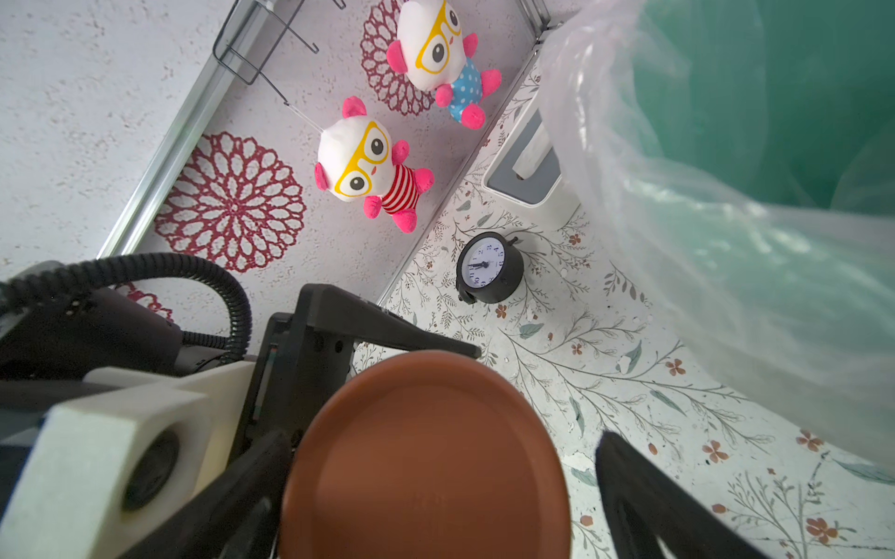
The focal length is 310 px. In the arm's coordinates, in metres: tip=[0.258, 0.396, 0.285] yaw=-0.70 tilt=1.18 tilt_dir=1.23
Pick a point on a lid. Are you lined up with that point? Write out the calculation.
Lid: pixel (425, 460)
Going straight down, the gripper lands at: (446, 451)
Gap right in the image: about 0.004 m
Gap up in the image: about -0.003 m
Image right, in the arm's axes = (cos(yaw), sin(yaw)) = (cos(-0.70), sin(-0.70)) = (0.765, -0.644)
Image up, in the arm's axes = (-sin(yaw), cos(yaw)) = (0.644, 0.765)
Move = gap right * image right + gap up * image up = 0.004 * (0.765, -0.644) + (-0.003) * (0.644, 0.765) = (0.001, -0.005) m
New position = tip + move = (0.258, 0.396) + (0.001, -0.005) = (0.259, 0.391) m
Distance to move = sqrt(0.001^2 + (-0.005)^2) = 0.005 m
Lined up (within 0.02 m)? 0.005 < 0.02, so yes
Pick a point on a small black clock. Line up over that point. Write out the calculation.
Small black clock: pixel (489, 269)
Going straight down, the gripper lands at: (446, 451)
Gap right in the image: about -0.113 m (as if seen from straight overhead; perspective puts the point's pixel right of the landing spot)
Gap up in the image: about 0.227 m
Image right, in the arm's axes = (cos(yaw), sin(yaw)) = (cos(-0.70), sin(-0.70)) = (0.765, -0.644)
Image up, in the arm's axes = (-sin(yaw), cos(yaw)) = (0.644, 0.765)
Move = gap right * image right + gap up * image up = -0.113 * (0.765, -0.644) + 0.227 * (0.644, 0.765) = (0.060, 0.246) m
New position = tip + move = (0.258, 0.396) + (0.060, 0.246) = (0.318, 0.642) m
Distance to move = sqrt(0.060^2 + 0.246^2) = 0.253 m
Lined up before moving (within 0.02 m)? 0.253 >= 0.02, so no
